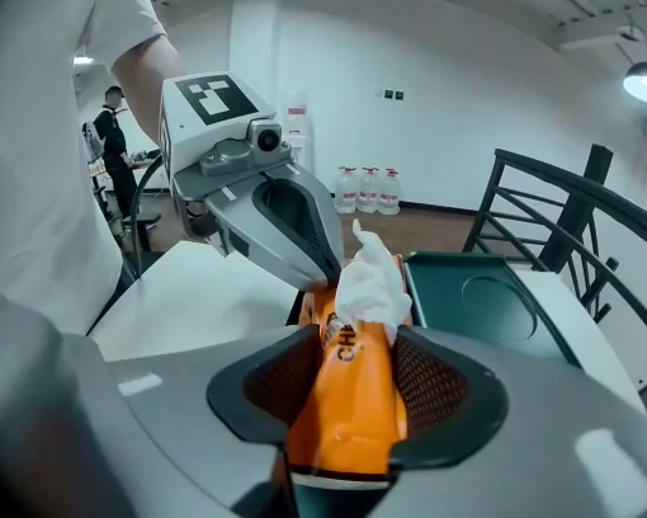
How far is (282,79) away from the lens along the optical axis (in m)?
1.726

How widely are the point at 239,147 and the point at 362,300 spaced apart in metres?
0.139

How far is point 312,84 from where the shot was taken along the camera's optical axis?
1.720 metres

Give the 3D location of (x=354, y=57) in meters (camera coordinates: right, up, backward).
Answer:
(0.264, 2.248, -1.455)

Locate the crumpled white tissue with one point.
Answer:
(369, 281)

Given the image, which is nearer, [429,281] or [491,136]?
[429,281]

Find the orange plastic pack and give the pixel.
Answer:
[352, 419]

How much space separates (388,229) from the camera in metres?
1.991

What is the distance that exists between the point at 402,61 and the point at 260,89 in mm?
1742

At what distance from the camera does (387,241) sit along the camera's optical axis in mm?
1823

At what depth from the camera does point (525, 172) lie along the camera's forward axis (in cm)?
58.8

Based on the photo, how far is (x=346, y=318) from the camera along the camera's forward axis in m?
0.099

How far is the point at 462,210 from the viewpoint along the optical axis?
2.157 metres

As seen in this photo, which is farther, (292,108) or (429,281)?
(292,108)

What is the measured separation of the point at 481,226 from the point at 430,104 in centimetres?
170.1

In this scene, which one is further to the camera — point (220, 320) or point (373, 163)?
point (373, 163)

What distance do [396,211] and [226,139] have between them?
2.355 meters

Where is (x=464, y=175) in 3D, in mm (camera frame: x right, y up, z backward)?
(1816, 1053, -1917)

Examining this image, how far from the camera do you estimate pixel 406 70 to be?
4.639ft
